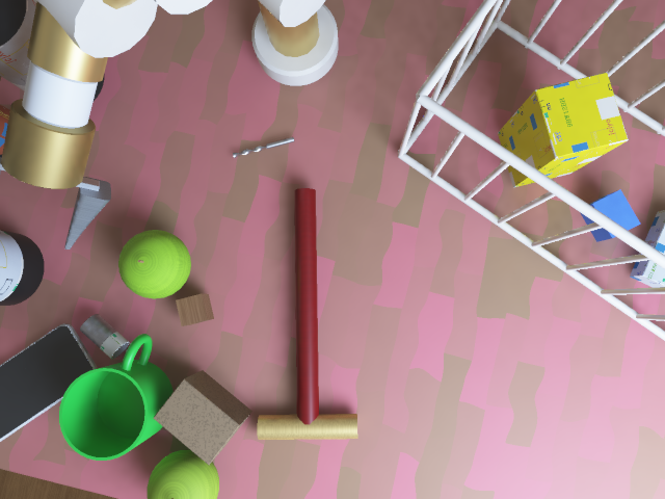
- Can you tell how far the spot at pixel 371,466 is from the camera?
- 58 cm.
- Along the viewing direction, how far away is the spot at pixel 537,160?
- 52 cm.
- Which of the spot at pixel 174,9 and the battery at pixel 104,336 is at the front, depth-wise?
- The spot at pixel 174,9.
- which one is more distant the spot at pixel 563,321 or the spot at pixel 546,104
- The spot at pixel 563,321.
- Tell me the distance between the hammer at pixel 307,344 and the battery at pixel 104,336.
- 23 cm.
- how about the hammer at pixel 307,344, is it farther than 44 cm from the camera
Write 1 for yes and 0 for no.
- 1
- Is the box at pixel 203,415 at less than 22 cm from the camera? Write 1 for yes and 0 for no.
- 0
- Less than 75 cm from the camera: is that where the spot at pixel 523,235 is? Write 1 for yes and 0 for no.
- 1
